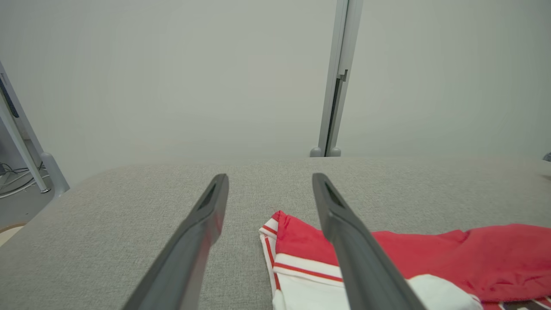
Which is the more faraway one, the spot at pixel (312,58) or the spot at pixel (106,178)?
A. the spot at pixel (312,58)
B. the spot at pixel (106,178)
A.
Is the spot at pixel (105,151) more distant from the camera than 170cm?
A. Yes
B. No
B.
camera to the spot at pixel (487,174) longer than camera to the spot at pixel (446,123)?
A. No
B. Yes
A.
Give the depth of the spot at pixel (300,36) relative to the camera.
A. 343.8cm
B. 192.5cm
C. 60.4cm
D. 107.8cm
C.
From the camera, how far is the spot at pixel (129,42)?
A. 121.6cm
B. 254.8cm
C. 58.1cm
C.
